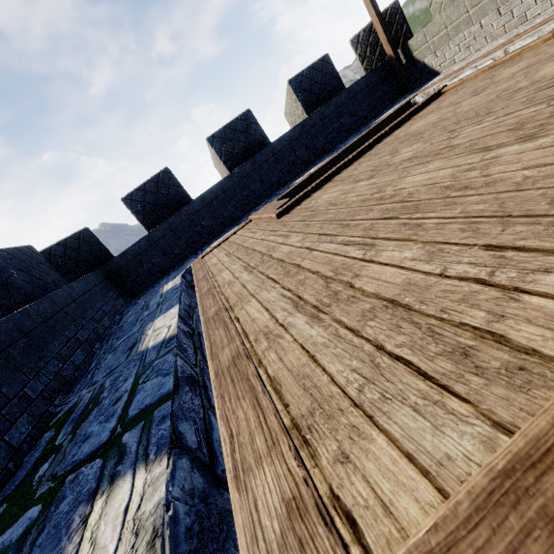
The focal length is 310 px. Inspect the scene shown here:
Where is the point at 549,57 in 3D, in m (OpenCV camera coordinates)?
(2.41, -1.95, 2.80)

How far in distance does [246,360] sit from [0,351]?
9.51ft

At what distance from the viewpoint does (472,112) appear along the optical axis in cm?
284

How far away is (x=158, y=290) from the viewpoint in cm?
597

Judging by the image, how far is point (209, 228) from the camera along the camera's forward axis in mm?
7618

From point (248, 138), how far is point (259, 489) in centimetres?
809

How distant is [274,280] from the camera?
2336 millimetres

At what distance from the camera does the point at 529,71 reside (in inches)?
112

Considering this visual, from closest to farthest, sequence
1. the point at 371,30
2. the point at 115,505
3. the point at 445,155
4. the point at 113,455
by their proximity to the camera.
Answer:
the point at 115,505 < the point at 113,455 < the point at 445,155 < the point at 371,30

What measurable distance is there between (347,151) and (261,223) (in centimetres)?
280

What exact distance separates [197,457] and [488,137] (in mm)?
2591

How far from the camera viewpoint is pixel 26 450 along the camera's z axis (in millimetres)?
2458

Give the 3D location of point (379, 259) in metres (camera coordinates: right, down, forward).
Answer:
(0.52, -0.09, 1.58)

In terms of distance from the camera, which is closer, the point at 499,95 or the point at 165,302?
the point at 499,95

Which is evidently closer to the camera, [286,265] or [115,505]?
[115,505]

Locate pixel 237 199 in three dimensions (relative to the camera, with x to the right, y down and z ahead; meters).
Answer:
(-0.99, -1.92, 7.70)

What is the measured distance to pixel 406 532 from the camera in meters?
0.59

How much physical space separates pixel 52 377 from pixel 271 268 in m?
2.72

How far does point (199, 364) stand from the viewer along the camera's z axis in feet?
8.66

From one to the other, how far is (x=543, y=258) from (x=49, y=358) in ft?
14.2

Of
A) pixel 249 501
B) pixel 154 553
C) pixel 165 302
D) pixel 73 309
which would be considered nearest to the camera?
pixel 249 501

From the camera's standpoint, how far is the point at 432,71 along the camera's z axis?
748 cm
